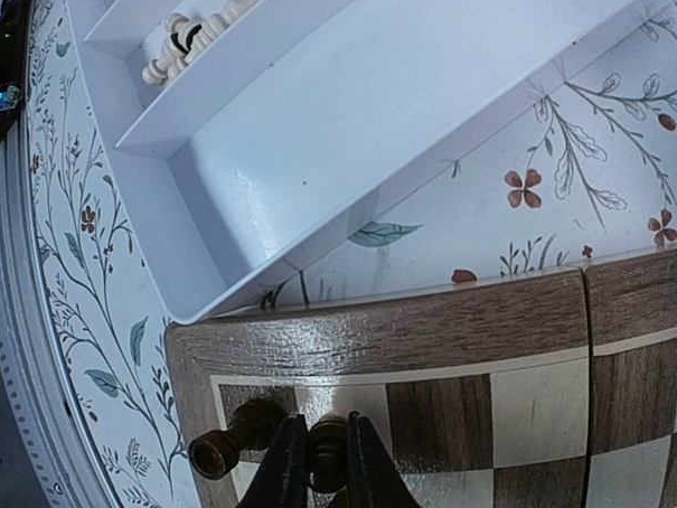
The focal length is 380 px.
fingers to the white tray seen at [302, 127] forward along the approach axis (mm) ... 83
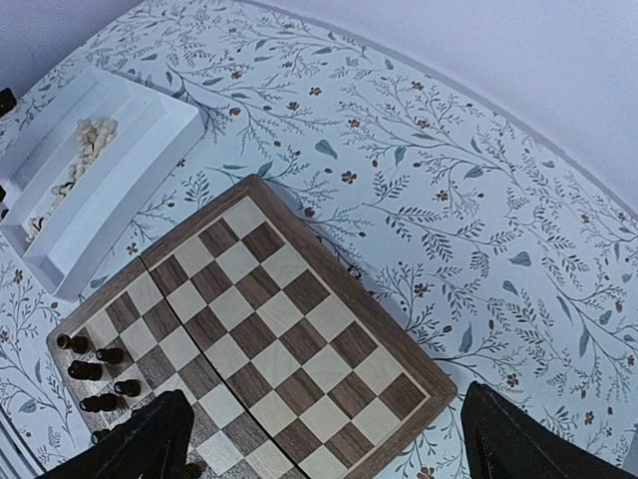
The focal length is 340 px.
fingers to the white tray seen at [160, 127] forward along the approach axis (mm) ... 351
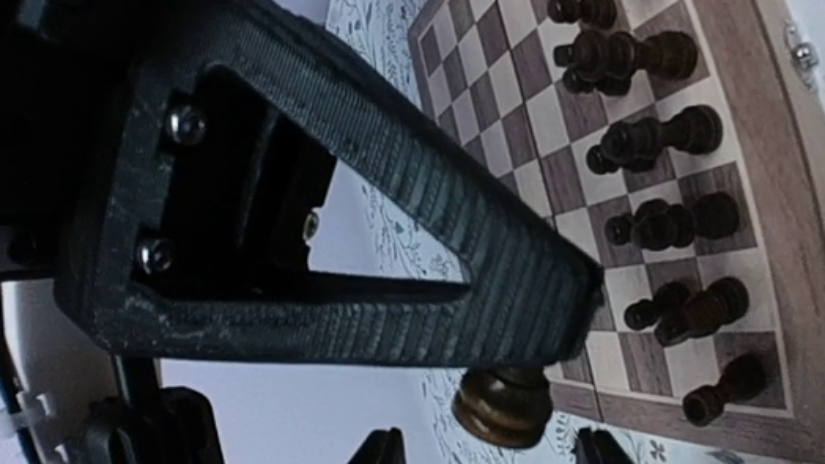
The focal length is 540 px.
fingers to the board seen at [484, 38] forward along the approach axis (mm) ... 249
